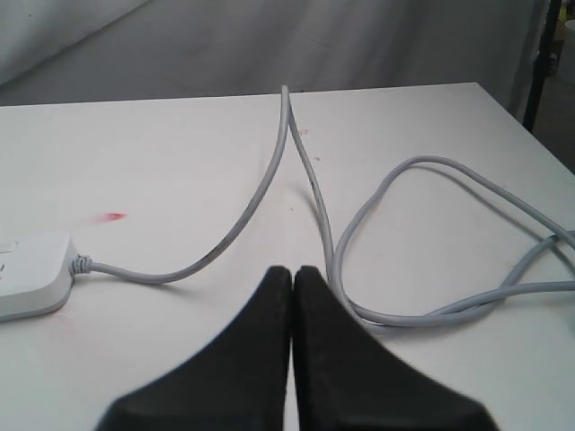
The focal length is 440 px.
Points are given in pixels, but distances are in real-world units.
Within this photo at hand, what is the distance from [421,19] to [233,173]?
0.630 m

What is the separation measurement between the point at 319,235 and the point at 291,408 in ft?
0.544

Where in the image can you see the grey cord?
(268, 179)

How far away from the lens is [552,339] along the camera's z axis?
12.22 inches

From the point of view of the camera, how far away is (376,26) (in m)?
0.914

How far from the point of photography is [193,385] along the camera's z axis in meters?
0.061

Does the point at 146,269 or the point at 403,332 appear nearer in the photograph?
the point at 403,332

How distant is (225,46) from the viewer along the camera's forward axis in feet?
2.992

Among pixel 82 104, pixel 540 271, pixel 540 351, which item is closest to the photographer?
pixel 540 351

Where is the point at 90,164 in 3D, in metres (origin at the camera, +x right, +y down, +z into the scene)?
(-0.229, -0.038, 0.521)

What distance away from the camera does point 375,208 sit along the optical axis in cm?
43.8

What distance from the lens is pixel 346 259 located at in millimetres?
381

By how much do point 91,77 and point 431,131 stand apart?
2.287 feet

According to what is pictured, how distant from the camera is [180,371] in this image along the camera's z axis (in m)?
0.067

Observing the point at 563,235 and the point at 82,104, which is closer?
the point at 563,235

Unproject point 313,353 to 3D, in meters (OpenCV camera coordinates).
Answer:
(0.004, 0.026, 0.075)

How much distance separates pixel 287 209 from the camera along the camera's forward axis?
440mm

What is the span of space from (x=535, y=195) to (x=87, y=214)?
447 millimetres
